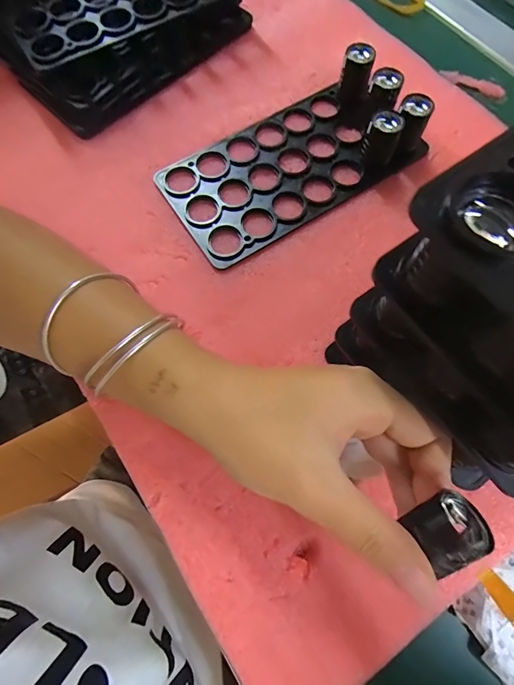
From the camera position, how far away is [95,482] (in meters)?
0.48

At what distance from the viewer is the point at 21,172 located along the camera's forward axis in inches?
11.01

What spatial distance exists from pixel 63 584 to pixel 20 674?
77 mm

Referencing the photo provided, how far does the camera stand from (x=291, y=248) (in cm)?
24.4

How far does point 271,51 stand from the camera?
0.31m

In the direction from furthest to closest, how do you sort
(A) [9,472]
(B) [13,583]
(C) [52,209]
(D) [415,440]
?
(A) [9,472], (C) [52,209], (B) [13,583], (D) [415,440]

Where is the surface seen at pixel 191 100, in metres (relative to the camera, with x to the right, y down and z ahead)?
(-0.055, -0.203, 0.288)

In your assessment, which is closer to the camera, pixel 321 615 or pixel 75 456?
pixel 321 615

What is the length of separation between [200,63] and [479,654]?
1.482 feet

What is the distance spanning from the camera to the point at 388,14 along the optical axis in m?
0.34

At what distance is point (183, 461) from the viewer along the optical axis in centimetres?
20.0

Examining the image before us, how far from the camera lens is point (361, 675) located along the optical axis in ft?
0.55

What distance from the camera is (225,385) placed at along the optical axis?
0.15m

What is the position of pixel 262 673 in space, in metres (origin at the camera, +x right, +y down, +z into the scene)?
(0.002, 0.161, 0.167)

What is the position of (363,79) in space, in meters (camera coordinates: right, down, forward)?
(0.081, -0.199, 0.259)

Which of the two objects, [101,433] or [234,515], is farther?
[101,433]

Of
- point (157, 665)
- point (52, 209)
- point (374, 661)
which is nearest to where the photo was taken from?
point (374, 661)

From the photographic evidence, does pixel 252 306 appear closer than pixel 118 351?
No

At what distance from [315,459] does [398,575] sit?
48 millimetres

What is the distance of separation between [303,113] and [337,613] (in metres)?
0.34

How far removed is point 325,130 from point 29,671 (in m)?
0.39

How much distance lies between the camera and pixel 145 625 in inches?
10.07

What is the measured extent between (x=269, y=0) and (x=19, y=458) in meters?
0.79
